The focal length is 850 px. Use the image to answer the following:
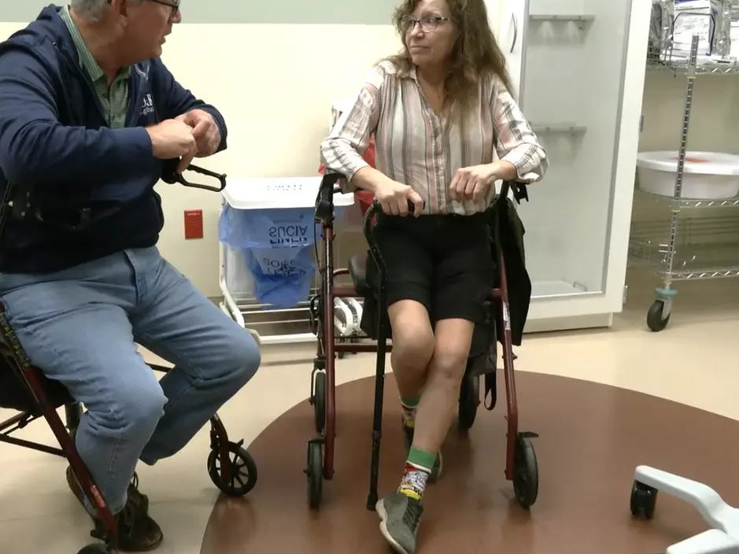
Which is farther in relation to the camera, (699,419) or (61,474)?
(699,419)

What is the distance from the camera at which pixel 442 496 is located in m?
2.18

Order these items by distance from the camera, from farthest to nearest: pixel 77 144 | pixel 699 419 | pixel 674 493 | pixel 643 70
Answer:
pixel 643 70 > pixel 699 419 > pixel 674 493 > pixel 77 144

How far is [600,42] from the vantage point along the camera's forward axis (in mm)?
3343

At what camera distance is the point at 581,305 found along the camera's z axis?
11.1 ft

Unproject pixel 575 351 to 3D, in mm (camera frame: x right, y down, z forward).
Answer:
(759, 275, 3262)

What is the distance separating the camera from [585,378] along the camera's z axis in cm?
300

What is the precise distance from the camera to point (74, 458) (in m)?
1.64

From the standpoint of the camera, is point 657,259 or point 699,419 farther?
point 657,259

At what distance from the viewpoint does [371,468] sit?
6.98 feet

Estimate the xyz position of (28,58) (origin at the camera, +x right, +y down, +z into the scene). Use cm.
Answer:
(-66, -43, 160)

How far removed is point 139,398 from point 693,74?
2.52 metres

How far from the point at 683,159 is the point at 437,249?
5.28 feet

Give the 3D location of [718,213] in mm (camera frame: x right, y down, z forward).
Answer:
(1612, -296, 4140)

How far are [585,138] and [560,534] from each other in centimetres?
188

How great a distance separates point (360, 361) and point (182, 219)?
94 centimetres

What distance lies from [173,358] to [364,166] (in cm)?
66

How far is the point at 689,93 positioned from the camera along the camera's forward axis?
3.38m

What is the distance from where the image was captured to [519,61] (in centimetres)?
311

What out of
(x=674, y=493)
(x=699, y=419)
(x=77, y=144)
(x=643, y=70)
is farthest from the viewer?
(x=643, y=70)

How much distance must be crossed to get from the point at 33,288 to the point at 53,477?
0.75 m

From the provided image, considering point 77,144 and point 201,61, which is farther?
point 201,61

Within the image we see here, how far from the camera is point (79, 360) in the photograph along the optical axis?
1620 mm
